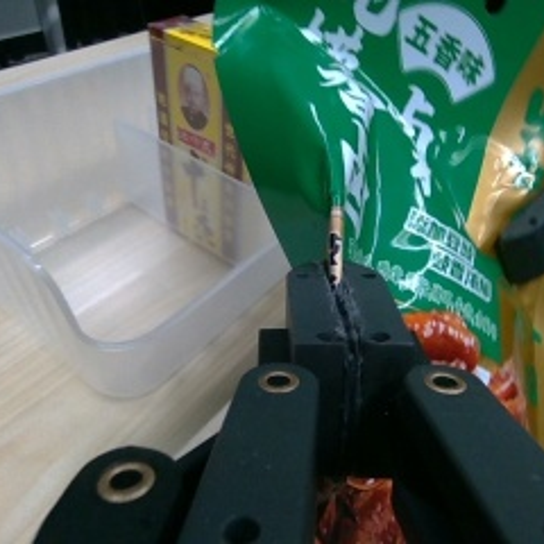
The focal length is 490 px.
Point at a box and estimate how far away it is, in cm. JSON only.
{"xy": [35, 159], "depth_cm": 26.9}
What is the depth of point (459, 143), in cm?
16.3
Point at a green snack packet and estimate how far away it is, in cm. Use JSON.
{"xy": [413, 107], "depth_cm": 15.5}
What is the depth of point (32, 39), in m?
1.60
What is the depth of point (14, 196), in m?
0.27
